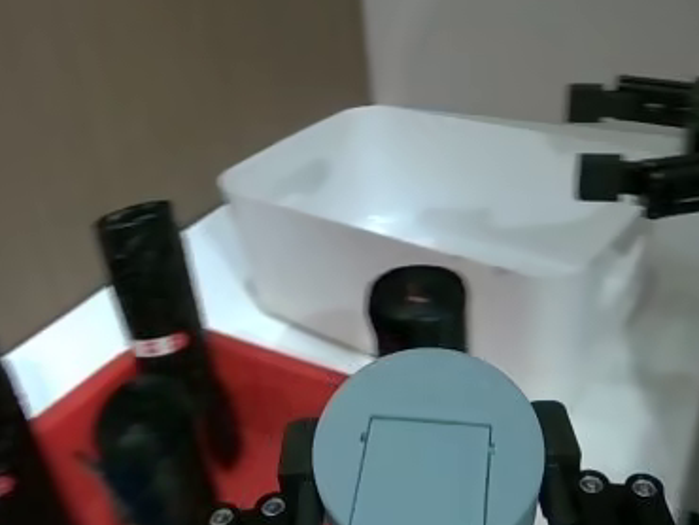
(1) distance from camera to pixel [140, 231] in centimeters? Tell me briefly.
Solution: 41.4 cm from the camera.
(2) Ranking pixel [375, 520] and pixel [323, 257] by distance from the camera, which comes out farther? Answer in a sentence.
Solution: My answer is pixel [323, 257].
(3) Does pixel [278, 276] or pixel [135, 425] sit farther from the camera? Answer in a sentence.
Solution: I'd go with pixel [278, 276].
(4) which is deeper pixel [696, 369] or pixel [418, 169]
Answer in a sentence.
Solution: It's pixel [418, 169].
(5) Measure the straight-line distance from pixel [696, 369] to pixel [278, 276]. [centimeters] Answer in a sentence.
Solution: I get 30.8 cm.
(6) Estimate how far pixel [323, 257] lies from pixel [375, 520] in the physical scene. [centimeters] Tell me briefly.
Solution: Around 36.9 cm.
